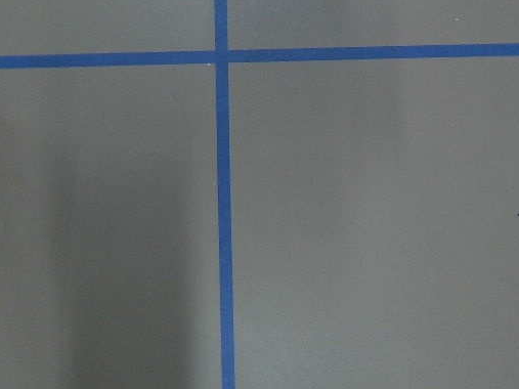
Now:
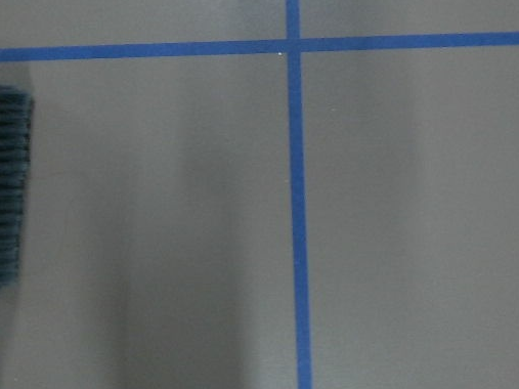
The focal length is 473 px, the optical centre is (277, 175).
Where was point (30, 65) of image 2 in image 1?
out of view
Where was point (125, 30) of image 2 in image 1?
[61, 40]
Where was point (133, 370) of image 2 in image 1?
[70, 359]
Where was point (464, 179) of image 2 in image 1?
[377, 182]
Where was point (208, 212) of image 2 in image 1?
[140, 213]
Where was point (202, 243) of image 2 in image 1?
[134, 241]
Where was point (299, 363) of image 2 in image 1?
[224, 352]
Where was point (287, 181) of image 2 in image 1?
[214, 184]
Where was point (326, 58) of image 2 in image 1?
[251, 69]
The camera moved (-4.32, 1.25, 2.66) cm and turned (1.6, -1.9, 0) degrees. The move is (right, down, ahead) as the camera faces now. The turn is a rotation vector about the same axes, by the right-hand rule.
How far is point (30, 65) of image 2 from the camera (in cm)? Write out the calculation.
In image 1: out of view, so can't triangulate
Depth ≈ 35.0 cm
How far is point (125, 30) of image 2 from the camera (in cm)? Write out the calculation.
In image 1: (61, 40)
Lens distortion: small
With the camera's turn undone = (61, 40) rotated by (-1.6, 1.9, 0) degrees = (81, 56)
Shift in x = 81 − 125 = -44 px
Pixels from centre = 81 − 277 = -196 px
Depth = (focal length × move right − pixels from centre × move ahead) ÷ shift = (473 × (-4.32) − (-196) × 2.66) ÷ (-44) = (-2043.36 − (-521.36)) ÷ (-44) = -1522 ÷ (-44) = 34.6 cm
